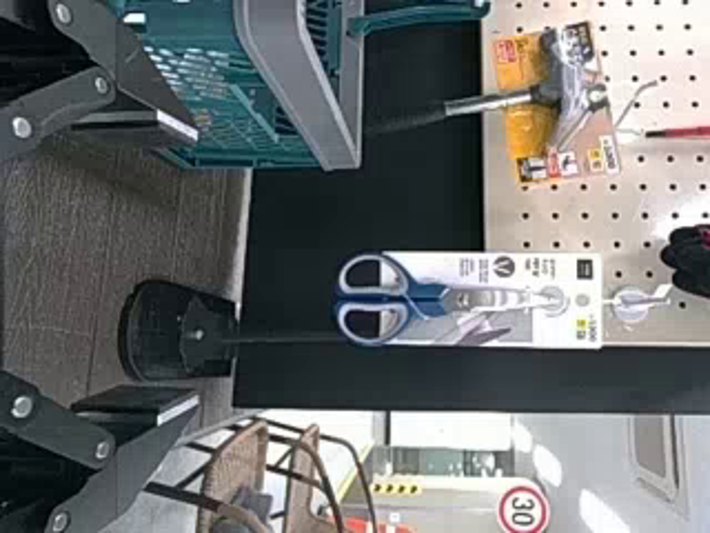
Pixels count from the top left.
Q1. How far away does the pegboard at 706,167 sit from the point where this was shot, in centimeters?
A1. 44.0 cm

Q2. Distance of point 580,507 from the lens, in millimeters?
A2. 1629 mm

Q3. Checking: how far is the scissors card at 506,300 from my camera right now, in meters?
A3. 0.407 m

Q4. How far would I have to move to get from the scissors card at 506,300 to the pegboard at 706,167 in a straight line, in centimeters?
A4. 25.3 cm

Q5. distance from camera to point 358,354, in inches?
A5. 21.5 in

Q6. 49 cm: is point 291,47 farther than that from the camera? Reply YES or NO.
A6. NO

